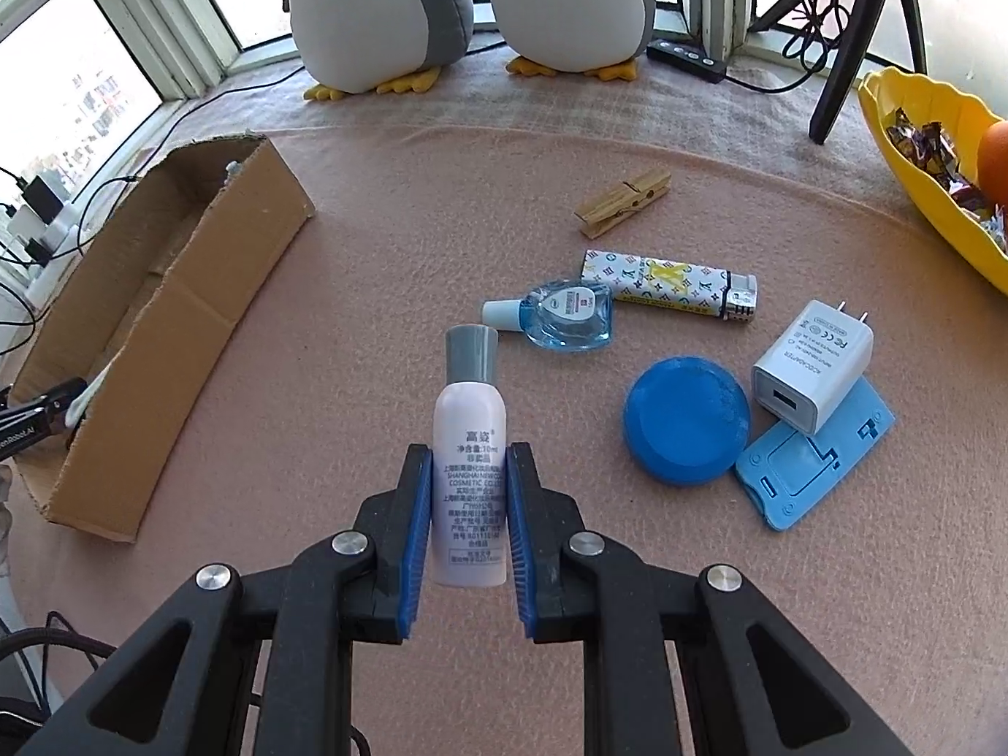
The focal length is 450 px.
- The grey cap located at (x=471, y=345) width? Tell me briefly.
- 0.014 m, roughly.
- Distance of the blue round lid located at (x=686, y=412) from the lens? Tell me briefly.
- It's roughly 0.152 m from the lens.
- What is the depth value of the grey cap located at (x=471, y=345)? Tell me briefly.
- Looks like 0.123 m.
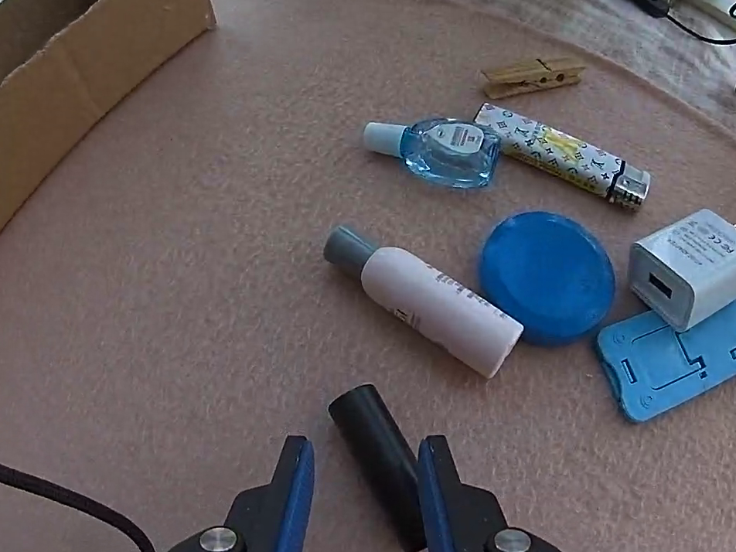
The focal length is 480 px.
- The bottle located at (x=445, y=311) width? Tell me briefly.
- 0.019 m, roughly.
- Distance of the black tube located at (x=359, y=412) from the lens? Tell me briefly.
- It's roughly 0.139 m from the lens.
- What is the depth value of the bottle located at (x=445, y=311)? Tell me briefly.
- Looks like 0.147 m.
